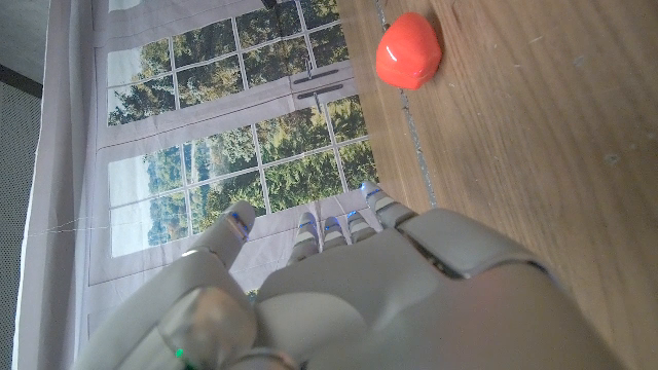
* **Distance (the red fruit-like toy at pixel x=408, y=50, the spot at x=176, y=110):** 650 mm.
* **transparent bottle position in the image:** Not visible.
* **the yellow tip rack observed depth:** Not found.
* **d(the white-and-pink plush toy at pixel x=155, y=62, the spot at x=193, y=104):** Not found.
